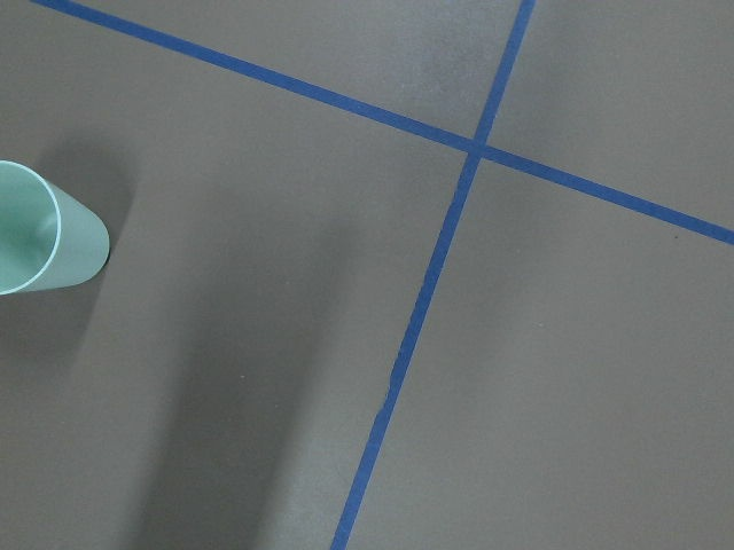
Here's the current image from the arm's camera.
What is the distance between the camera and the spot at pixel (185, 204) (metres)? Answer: 0.387 metres.
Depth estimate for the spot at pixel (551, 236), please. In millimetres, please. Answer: 391 millimetres.
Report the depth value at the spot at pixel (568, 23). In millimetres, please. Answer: 404 millimetres.
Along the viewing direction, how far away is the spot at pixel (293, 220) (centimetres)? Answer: 38.8 centimetres.
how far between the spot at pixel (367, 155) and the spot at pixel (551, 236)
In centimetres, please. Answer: 14.9 centimetres.
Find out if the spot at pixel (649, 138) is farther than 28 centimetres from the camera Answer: Yes.
